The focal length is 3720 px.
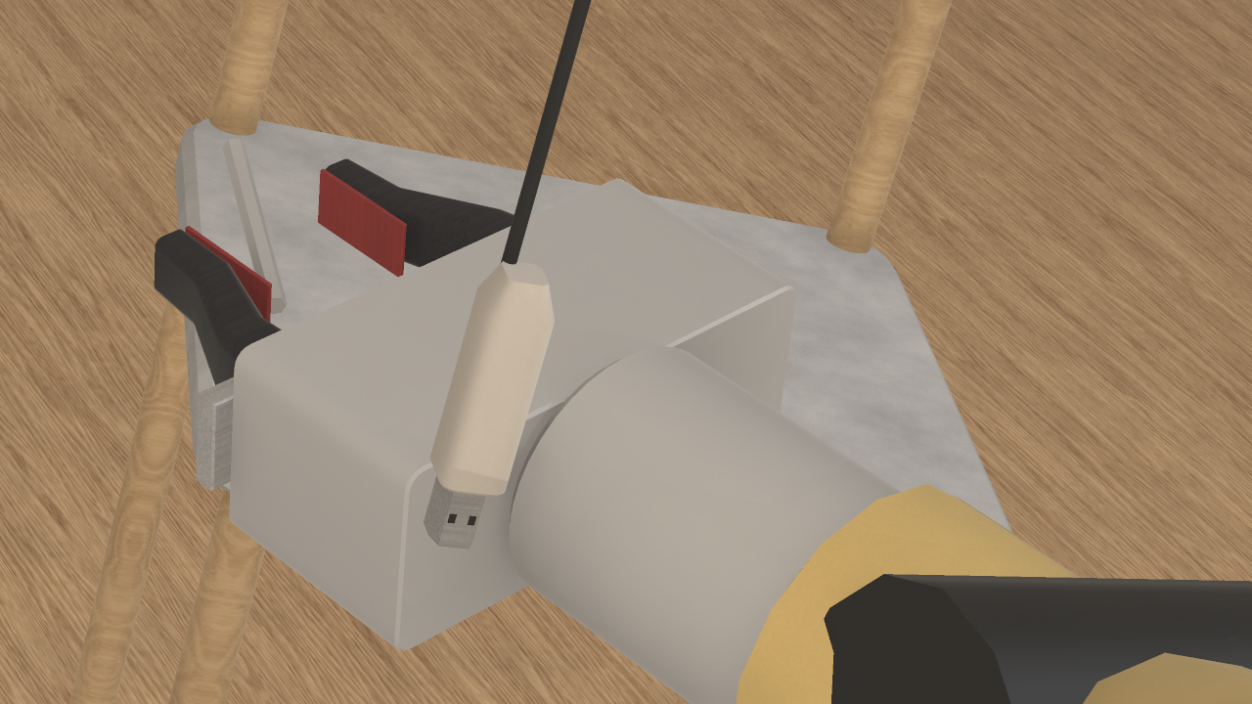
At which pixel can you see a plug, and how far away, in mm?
(488, 399), 615 mm

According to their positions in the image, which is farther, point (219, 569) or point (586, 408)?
point (219, 569)

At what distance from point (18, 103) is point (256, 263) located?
8.020 feet

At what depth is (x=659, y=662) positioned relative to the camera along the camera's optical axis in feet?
2.520

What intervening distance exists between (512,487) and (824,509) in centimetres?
7.3

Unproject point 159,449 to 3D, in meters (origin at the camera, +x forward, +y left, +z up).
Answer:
(2.243, 0.281, -0.059)

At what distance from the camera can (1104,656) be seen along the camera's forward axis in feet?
2.255

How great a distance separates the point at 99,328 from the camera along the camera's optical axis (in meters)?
2.914

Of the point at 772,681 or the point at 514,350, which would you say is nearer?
the point at 514,350

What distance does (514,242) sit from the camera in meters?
0.612

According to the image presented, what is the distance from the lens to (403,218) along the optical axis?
0.870m

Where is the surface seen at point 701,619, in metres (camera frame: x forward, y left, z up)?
(0.753, -0.015, -0.054)

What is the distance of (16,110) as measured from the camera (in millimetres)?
3237

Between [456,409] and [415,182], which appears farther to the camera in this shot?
[415,182]

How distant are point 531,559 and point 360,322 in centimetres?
6.4

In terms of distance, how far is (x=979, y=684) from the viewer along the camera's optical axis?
2.232ft

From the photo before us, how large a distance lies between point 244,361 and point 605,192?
10.6 cm

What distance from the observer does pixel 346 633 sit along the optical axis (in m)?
2.602
